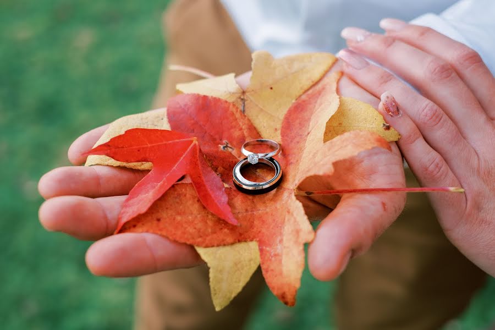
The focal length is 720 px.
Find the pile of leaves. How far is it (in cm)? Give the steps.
Position in the image: (212, 159)
Edges: (117, 231), (355, 99)
Apparent span = √((355 − 117)² + (231 − 99)²) = 272 px
Physical span ≈ 11.8 cm
Distance = focal length × physical span / apparent span = 720 × 11.8 / 272 = 31.2 cm
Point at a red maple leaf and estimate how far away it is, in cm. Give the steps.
Position in the image: (264, 209)
Edges: (174, 240), (337, 105)
Apparent span = √((337 − 174)² + (240 − 105)²) = 212 px
Physical span ≈ 9.0 cm
Distance = focal length × physical span / apparent span = 720 × 9.0 / 212 = 30.6 cm
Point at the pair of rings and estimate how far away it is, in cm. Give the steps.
Position in the image: (256, 160)
Edges: (248, 193), (269, 139)
Apparent span = √((269 − 248)² + (193 − 139)²) = 58 px
Physical span ≈ 2.5 cm
Distance = focal length × physical span / apparent span = 720 × 2.5 / 58 = 31.0 cm
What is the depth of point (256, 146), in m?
0.345
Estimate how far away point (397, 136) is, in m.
0.324
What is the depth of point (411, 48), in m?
0.359
